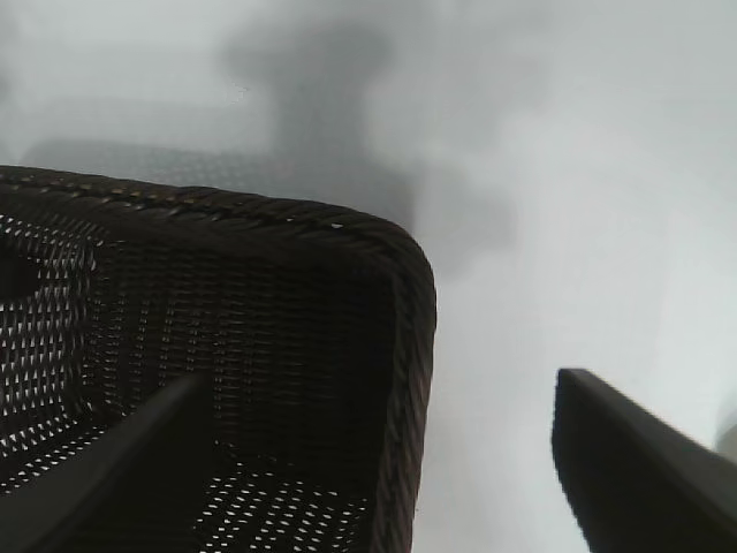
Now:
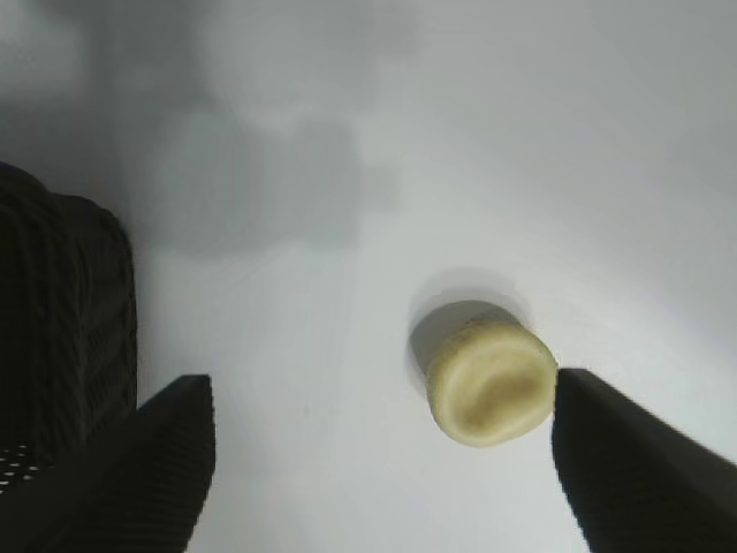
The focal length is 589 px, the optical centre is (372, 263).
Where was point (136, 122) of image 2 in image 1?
[434, 193]
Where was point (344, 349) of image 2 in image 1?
hidden
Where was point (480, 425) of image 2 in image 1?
out of view
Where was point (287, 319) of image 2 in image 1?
hidden
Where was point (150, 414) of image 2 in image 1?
on the gripper
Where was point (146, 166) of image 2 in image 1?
[439, 233]
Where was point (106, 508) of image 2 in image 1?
on the gripper
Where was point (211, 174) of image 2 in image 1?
[500, 244]
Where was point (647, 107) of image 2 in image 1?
out of view
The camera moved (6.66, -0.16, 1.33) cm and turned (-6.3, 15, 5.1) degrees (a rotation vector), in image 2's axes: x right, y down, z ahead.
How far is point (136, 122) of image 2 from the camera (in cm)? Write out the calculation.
In image 1: (434, 193)
Lens distortion: small
Without the rotation = (434, 193) rotated by (6.3, -15, -5.1) degrees = (269, 127)
Disparity in x = 269 - 136 = 133 px
Pixels from centre = 269 - 372 = -103 px
Depth = (focal length · move right - pixels from centre · move ahead) / disparity = (589 · 6.66 - (-103) · 1.33) / 133 = (3922.74 - (-136.99)) / 133 = 4059.73 / 133 = 30.5 cm
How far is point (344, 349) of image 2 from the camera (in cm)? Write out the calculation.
In image 1: hidden, so can't triangulate
Depth ≈ 31.4 cm
